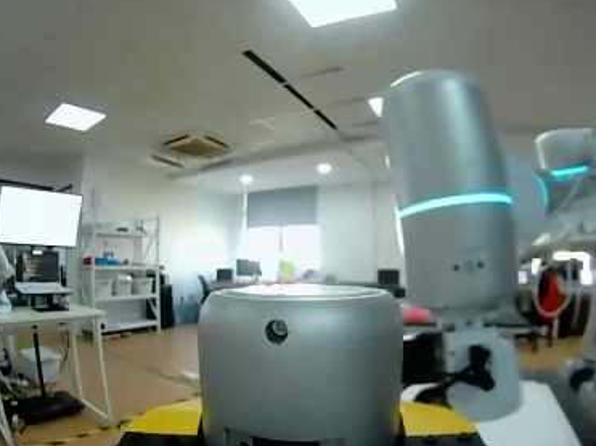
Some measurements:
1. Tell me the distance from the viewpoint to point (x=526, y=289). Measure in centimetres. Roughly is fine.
381 centimetres
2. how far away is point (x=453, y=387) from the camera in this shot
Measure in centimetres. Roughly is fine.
20 centimetres
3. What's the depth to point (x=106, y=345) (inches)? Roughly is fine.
138 inches
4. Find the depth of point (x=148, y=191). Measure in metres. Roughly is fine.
5.08 metres
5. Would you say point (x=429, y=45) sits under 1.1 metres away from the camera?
no
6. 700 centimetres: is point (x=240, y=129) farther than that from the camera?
no
